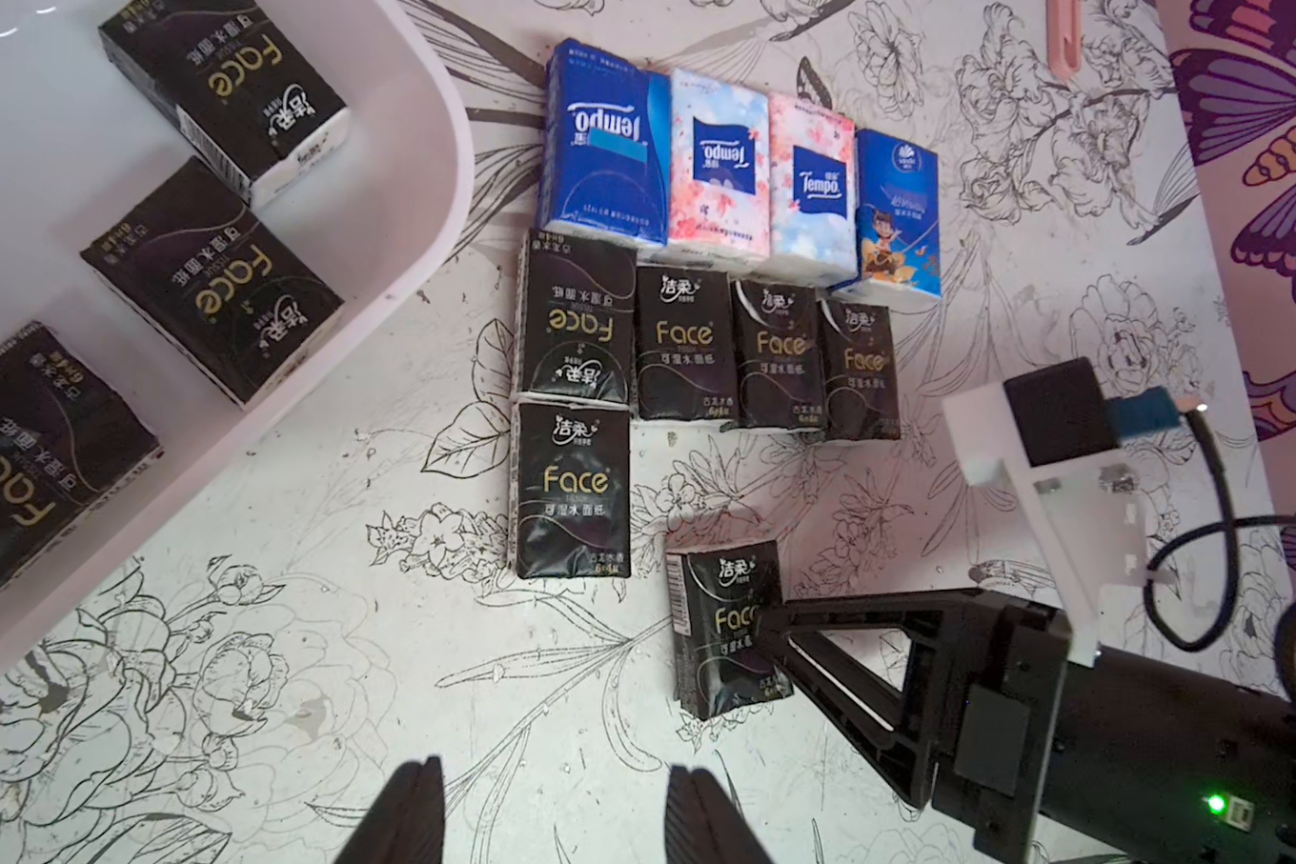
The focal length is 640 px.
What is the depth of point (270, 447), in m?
0.229
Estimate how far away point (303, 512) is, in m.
0.231
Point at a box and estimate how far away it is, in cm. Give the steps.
Pixel: (198, 47)
Opposite edges: (175, 124), (280, 32)
Apparent size = √((280 − 175)² + (124 − 32)²) = 140 px
True size ≈ 4.6 cm
Depth = focal length × true size ÷ apparent size = 640 × 4.6 ÷ 140 = 21.0 cm
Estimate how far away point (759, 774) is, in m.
0.288
